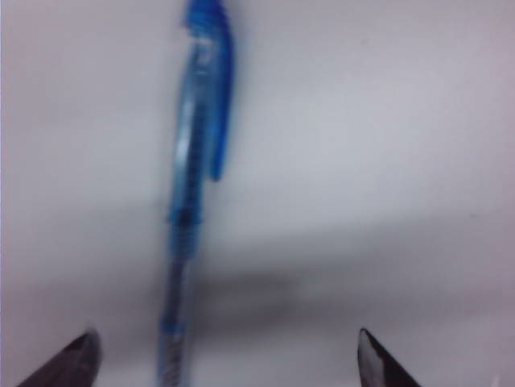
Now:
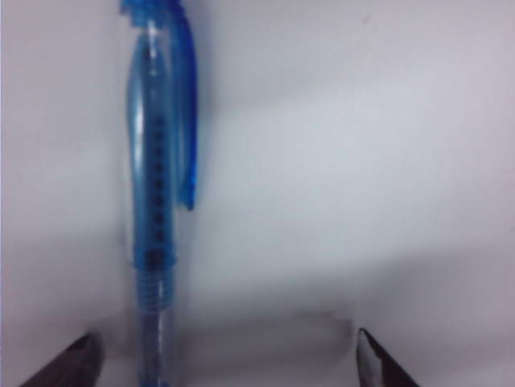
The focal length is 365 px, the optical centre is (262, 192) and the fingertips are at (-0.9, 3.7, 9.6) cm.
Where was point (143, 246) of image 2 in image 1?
[178, 206]
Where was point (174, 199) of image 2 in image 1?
[206, 170]
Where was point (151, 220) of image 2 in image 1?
[186, 186]
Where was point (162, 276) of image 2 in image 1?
[190, 231]
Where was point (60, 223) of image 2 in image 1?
[108, 192]
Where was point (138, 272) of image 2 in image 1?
[170, 227]
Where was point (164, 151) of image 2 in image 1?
[201, 131]
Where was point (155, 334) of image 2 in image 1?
[179, 280]
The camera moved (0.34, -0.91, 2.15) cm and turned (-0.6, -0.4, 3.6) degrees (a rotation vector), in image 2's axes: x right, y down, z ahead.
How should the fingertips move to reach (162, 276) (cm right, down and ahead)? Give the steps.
Same point in image 1: (190, 231)
Lens distortion: small
With the camera's turn undone = (190, 231) rotated by (0.6, 0.4, -3.6) degrees = (195, 231)
Disparity in y = 231 - 276 = -45 px
Pixels from centre = 231 - 192 = 39 px
Depth = (focal length · move down - pixels from centre · move ahead) / disparity = (365 · (-0.91) - 39 · 2.15) / (-45) = (-332.15 - 83.85) / (-45) = -416 / (-45) = 9.2 cm
Right of the camera = (x - centre x) · depth / focal length = (162 - 262) · 9.2 / 365 = -2.5 cm
Down from the camera = (y - centre y) · depth / focal length = (276 - 192) · 9.2 / 365 = 2.1 cm
Offset = (right, down, depth) - fingertips = (-2.5, 2.1, 9.2) - (-0.9, 3.7, 9.6) = (-1.6, -1.6, -0.4) cm
Between the fingers? maybe
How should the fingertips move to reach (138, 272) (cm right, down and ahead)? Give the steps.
Same point in image 1: (170, 227)
Lens distortion: small
With the camera's turn undone = (170, 227) rotated by (0.6, 0.4, -3.6) degrees = (175, 229)
Disparity in y = 229 - 272 = -43 px
Pixels from centre = 229 - 192 = 37 px
Depth = (focal length · move down - pixels from centre · move ahead) / disparity = (365 · (-0.91) - 37 · 2.15) / (-43) = (-332.15 - 79.55) / (-43) = -411.7 / (-43) = 9.6 cm
Right of the camera = (x - centre x) · depth / focal length = (138 - 262) · 9.6 / 365 = -3.3 cm
Down from the camera = (y - centre y) · depth / focal length = (272 - 192) · 9.6 / 365 = 2.1 cm
Offset = (right, down, depth) - fingertips = (-3.3, 2.1, 9.6) - (-0.9, 3.7, 9.6) = (-2.4, -1.6, 0.0) cm
Between the fingers? maybe
